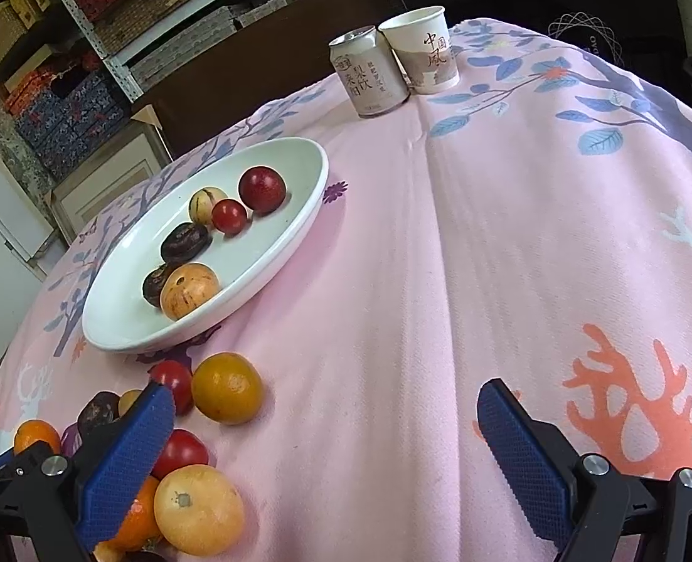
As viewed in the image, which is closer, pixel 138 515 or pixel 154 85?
pixel 138 515

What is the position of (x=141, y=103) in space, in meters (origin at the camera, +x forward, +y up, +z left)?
(1.067, 0.597, 0.681)

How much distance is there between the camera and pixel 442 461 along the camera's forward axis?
0.432 ft

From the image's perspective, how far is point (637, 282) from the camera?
13.6 cm

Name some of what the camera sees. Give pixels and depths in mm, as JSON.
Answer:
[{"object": "white oval plate", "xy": [288, 232], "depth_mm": 226}]

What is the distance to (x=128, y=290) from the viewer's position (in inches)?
13.12

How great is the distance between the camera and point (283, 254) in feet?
0.769

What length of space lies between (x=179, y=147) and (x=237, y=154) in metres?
0.932

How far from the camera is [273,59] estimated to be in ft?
3.296

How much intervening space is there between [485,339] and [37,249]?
1667mm

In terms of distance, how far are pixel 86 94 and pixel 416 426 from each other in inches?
61.57

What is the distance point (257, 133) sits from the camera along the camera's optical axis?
505 millimetres

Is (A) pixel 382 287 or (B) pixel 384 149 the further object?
(B) pixel 384 149

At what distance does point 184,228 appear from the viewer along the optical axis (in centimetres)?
32.2

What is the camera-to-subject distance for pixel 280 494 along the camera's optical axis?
151 millimetres

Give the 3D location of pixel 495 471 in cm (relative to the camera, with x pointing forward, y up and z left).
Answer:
(12.1, -6.9, -5.5)

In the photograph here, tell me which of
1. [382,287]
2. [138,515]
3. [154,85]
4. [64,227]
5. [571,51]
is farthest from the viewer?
[64,227]

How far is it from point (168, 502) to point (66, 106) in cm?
159.6
